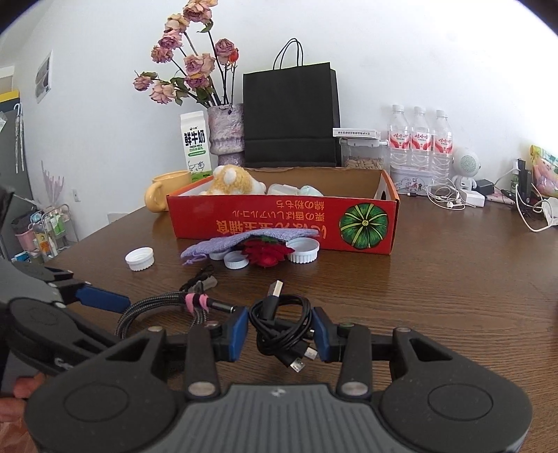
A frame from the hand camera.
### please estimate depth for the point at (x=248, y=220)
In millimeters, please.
344 mm

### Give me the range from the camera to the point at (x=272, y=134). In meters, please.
0.647 m

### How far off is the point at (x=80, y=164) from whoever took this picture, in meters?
1.154 m

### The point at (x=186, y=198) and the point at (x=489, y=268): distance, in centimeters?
43.3 cm

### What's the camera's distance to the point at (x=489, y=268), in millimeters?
257 mm

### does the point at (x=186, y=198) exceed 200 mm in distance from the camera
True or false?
True

